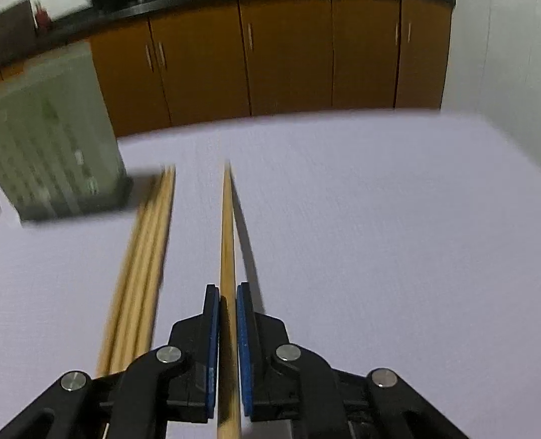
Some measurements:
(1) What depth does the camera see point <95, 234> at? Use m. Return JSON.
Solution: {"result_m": 0.24}
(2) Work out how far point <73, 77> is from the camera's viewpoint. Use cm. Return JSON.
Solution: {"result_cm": 17}
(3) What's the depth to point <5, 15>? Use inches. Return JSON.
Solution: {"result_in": 40}
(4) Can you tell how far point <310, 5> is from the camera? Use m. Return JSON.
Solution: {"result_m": 1.12}
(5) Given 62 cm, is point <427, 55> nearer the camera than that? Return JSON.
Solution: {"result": false}
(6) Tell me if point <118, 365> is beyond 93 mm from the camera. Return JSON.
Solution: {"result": true}
